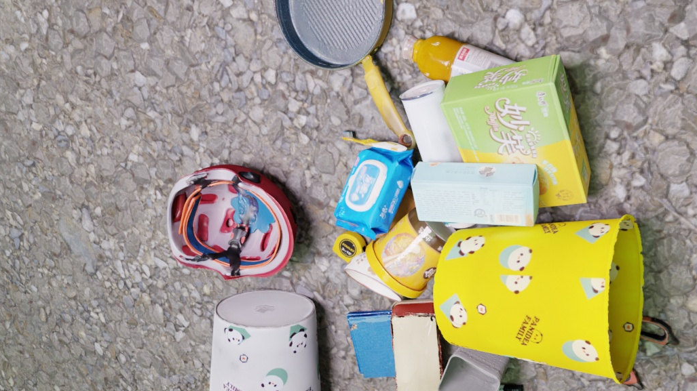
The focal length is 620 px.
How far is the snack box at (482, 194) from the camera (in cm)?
87.9
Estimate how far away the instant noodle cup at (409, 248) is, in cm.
99.6
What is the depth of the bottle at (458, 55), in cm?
90.9
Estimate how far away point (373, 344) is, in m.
1.148
